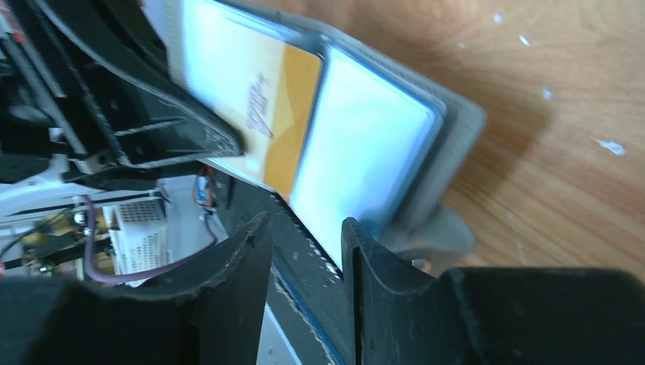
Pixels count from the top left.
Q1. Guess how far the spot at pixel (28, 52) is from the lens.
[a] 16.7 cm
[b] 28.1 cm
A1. [a] 16.7 cm

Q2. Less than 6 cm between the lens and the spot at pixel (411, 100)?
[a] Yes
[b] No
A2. [b] No

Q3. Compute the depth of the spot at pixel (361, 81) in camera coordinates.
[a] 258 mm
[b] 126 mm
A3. [b] 126 mm

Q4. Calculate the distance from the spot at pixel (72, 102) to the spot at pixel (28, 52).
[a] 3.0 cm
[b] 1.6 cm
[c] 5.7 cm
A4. [a] 3.0 cm

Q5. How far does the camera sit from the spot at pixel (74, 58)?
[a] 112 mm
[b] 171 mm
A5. [b] 171 mm

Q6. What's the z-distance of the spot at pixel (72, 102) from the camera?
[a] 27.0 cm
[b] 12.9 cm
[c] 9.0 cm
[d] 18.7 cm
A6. [d] 18.7 cm

